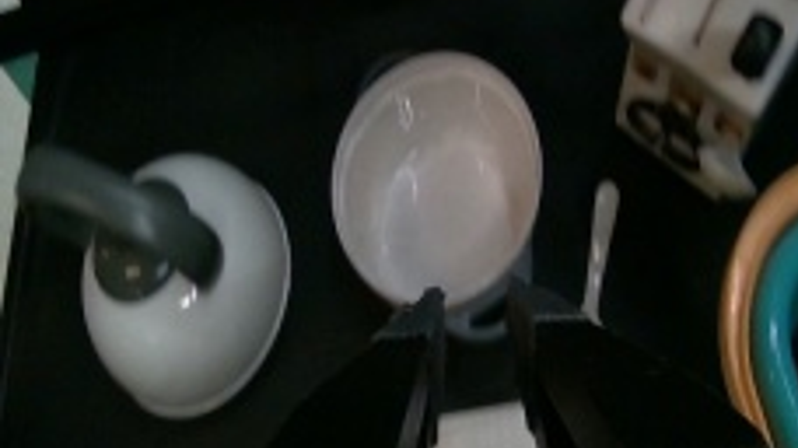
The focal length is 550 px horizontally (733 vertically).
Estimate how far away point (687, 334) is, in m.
0.32
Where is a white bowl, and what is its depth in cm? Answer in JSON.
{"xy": [435, 169], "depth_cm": 36.7}
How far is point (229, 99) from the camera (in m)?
0.42
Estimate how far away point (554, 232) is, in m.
0.35
